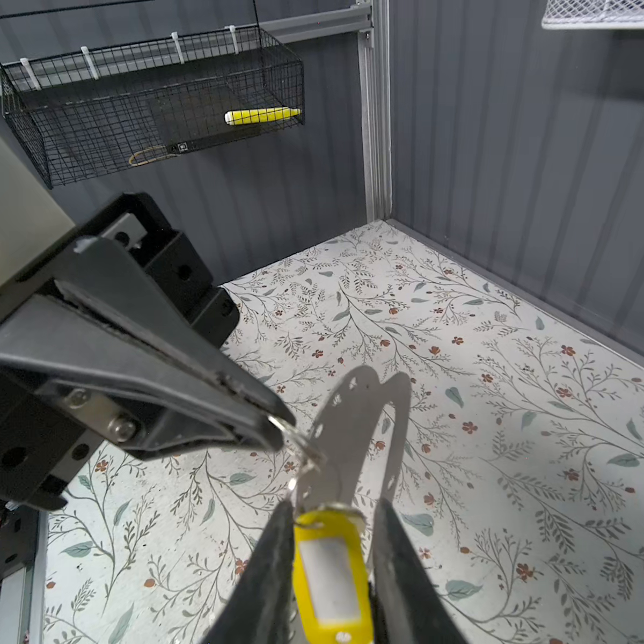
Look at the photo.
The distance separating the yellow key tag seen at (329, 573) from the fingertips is 1.2 centimeters.
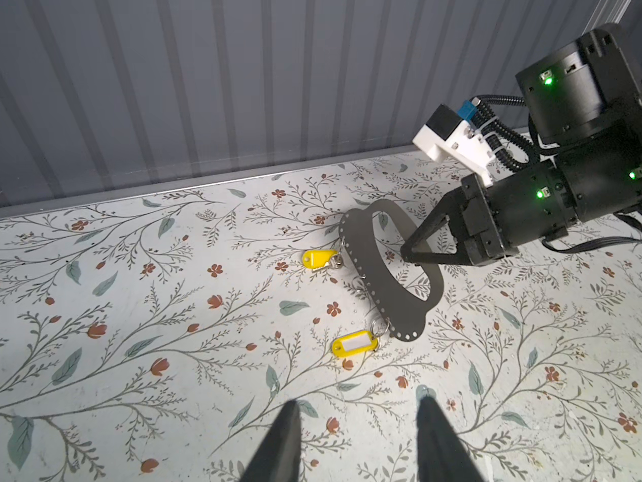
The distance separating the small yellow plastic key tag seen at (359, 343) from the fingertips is 27.4 centimeters.
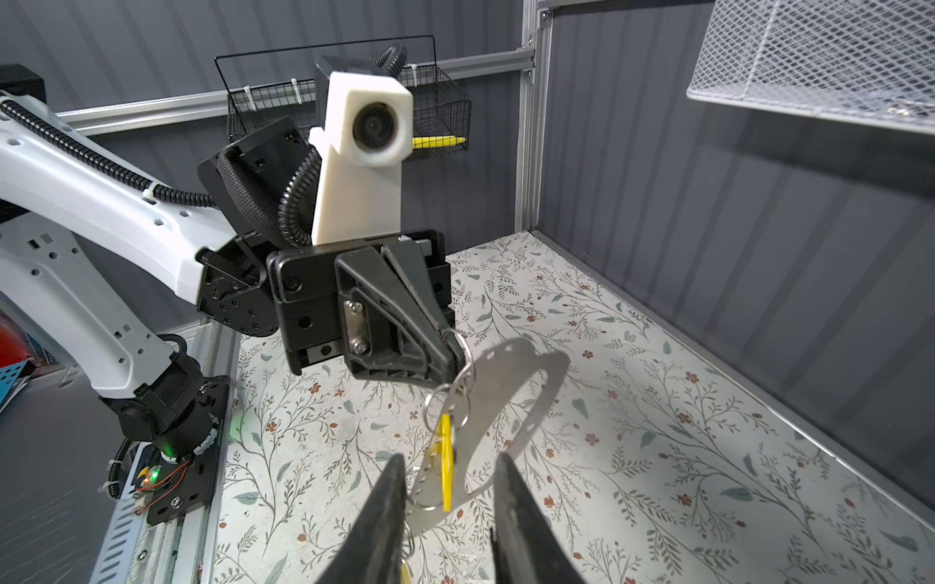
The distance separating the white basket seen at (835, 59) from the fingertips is 41.5 centimeters.
